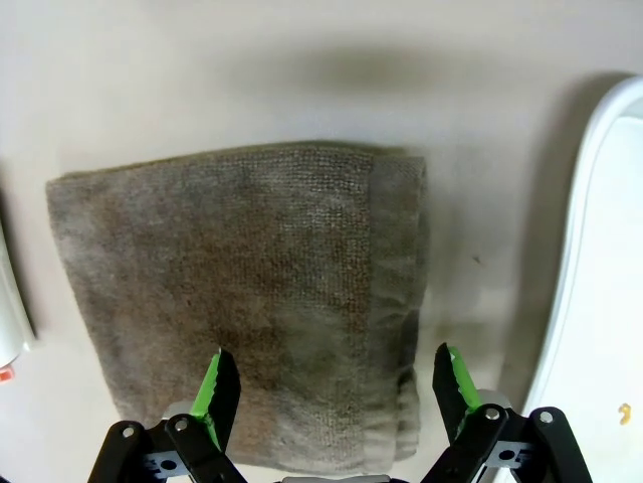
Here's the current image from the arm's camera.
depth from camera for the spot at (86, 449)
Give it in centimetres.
22 centimetres.

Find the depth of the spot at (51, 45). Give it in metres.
0.12 metres.

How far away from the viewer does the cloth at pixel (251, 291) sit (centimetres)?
14 centimetres.

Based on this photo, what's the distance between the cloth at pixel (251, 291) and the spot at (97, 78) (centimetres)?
12 centimetres.

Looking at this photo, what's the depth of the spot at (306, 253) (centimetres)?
13 centimetres.

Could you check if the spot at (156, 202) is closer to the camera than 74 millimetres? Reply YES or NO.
NO.

